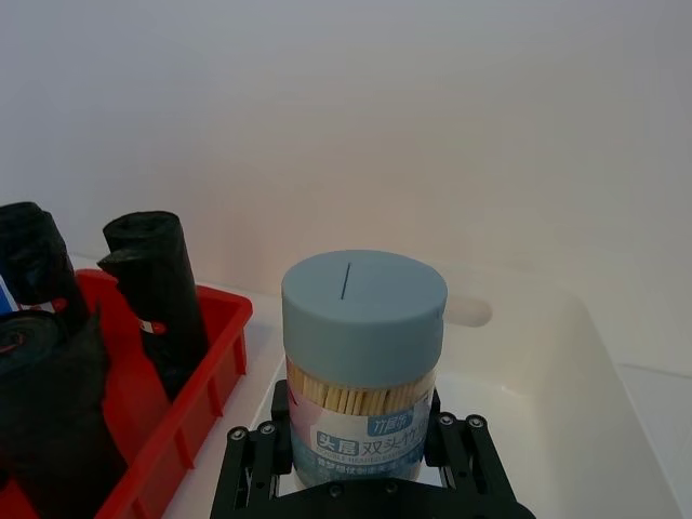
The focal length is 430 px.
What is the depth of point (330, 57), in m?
0.34
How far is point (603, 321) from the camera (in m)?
0.40
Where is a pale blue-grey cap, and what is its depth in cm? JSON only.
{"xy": [363, 310], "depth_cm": 10.4}
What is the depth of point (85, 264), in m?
0.53
